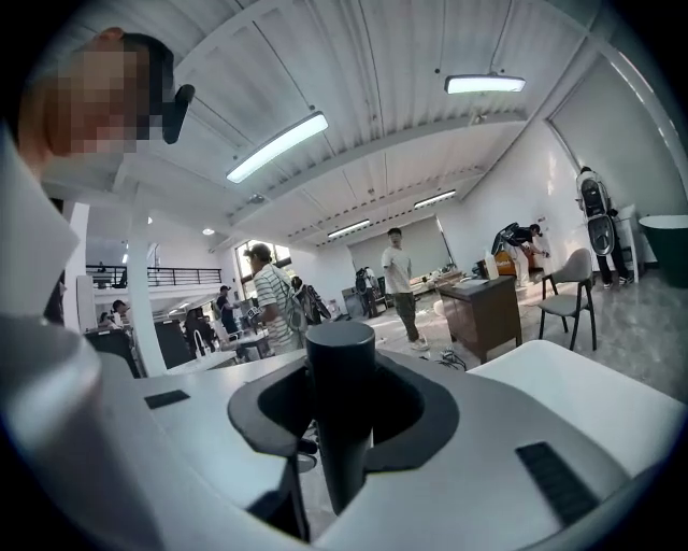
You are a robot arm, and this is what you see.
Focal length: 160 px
Not the pixel distance, the real one: how far is the spot at pixel (456, 202) from the spot at pixel (420, 133)? Use meters. Digits only.
3.50
In three-dimensional space, how far apart are the spot at pixel (450, 227) and the spot at pixel (387, 145)? Use meters. Digits only.
3.73
How far from the camera would you say the spot at pixel (450, 227) is? Use meters. Digits only.
4.45
Camera distance of the spot at pixel (420, 133)? Use meters. Digits only.
1.77
Distance of the spot at pixel (234, 361) from the lens? Use meters. Digits only.
1.46
